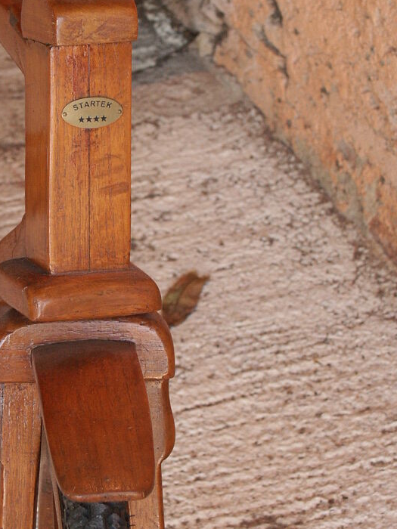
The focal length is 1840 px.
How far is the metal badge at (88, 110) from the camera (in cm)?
116.5
